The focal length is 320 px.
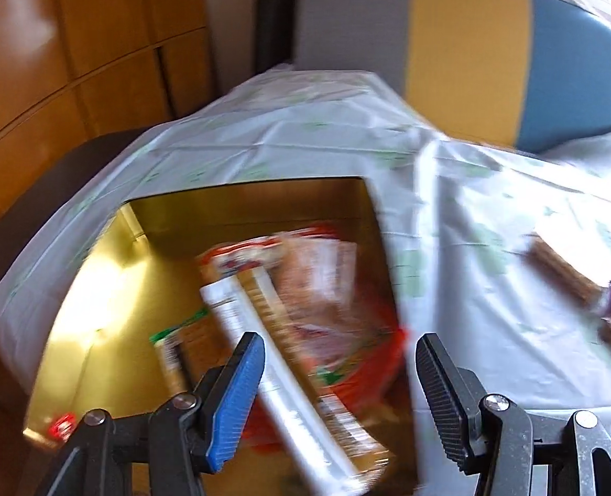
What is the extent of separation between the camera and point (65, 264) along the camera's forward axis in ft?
1.126

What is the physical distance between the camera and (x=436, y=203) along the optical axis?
349 mm

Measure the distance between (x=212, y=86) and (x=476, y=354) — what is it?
58.93 inches

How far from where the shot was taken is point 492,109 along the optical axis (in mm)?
806

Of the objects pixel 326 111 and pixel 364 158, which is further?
pixel 326 111

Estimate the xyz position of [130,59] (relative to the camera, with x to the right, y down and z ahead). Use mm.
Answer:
(-613, -631, 836)

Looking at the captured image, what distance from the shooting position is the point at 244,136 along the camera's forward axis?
513mm

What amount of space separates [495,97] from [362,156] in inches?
27.29

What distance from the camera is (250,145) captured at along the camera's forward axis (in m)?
0.487

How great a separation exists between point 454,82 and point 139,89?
3.435ft

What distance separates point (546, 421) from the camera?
5.8 cm

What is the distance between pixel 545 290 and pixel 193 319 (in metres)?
0.320

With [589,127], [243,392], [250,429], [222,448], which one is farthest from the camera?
[589,127]

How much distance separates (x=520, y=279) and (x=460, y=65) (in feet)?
2.689

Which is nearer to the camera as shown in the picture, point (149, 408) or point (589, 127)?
point (149, 408)

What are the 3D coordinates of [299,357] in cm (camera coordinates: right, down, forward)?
(-0.4, 6.3, 17.9)

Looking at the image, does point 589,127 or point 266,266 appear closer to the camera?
point 266,266

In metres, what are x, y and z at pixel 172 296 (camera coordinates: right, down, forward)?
(-0.128, 0.045, 0.287)

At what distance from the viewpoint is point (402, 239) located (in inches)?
12.10

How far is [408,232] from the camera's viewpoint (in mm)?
313

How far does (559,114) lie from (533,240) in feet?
2.685

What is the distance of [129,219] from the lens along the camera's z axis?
13.08 inches

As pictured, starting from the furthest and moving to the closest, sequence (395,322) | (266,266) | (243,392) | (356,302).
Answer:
(266,266), (356,302), (395,322), (243,392)
